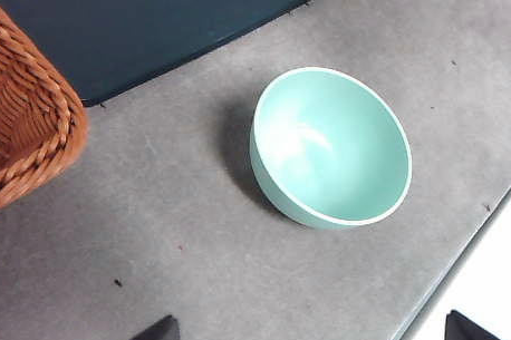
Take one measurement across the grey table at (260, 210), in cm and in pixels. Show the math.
Actual span ~ 25.5 cm
Endpoints: (126, 94), (397, 328)
Apparent span = sqrt((397 - 126)**2 + (328 - 94)**2) = 358 px
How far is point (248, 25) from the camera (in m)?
0.418
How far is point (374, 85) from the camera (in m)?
0.461
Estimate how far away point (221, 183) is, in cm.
35.8
